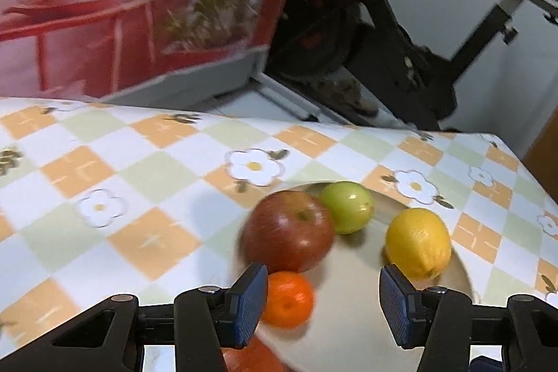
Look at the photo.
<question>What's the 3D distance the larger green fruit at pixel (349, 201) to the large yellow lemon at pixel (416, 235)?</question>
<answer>6.1 cm</answer>
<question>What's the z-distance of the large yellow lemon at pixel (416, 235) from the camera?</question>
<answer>30.3 cm</answer>
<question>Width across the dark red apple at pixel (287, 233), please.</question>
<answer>6.5 cm</answer>
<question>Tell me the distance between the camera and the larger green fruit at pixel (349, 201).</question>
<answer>32.1 cm</answer>
